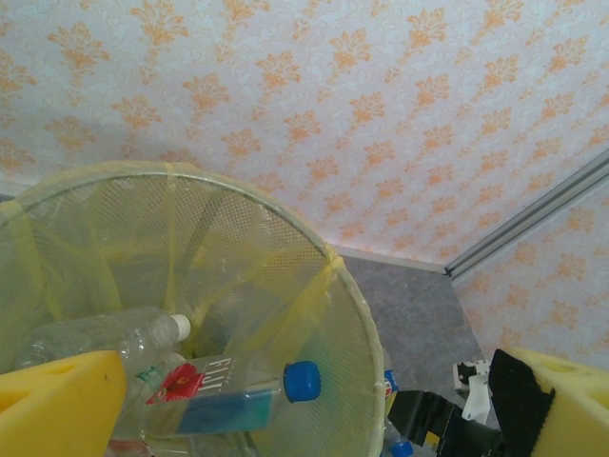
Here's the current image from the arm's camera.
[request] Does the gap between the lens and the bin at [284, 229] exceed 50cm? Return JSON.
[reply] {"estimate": false}
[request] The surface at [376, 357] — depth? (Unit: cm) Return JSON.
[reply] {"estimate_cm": 26.7}
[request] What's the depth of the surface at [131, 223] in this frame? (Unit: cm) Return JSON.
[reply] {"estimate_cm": 29.2}
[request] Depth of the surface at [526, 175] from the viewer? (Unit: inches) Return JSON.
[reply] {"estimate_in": 27.9}
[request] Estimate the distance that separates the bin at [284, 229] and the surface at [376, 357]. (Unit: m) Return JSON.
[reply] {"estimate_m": 0.124}
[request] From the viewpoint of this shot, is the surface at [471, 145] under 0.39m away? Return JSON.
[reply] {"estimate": false}
